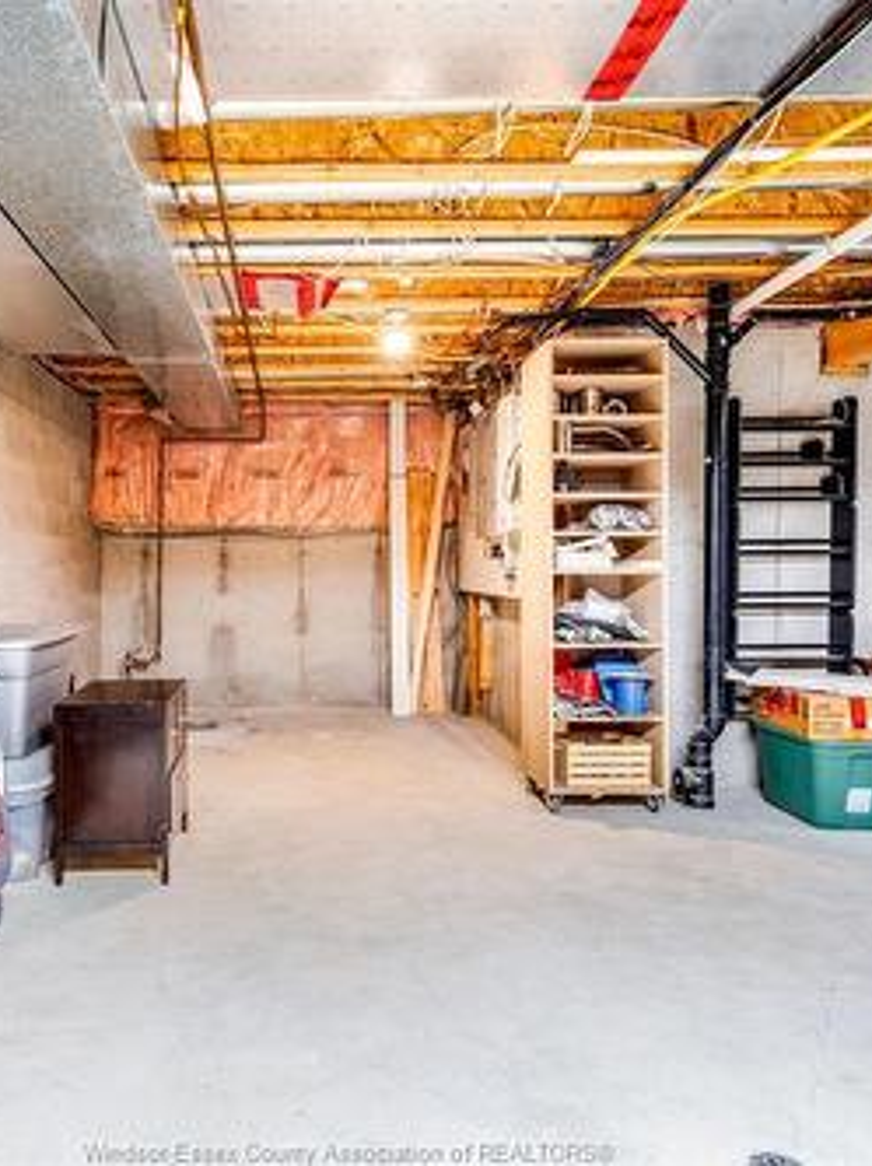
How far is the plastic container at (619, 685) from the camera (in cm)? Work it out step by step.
Opposite edges: (598, 688), (651, 688)
Physical span ≈ 27.0 cm
Span in pixels = 651 - 598 = 53 px
Focal length ≈ 810 px
Distance = focal length * physical span / span in pixels = 810 * 27.0 / 53 = 412.6 cm
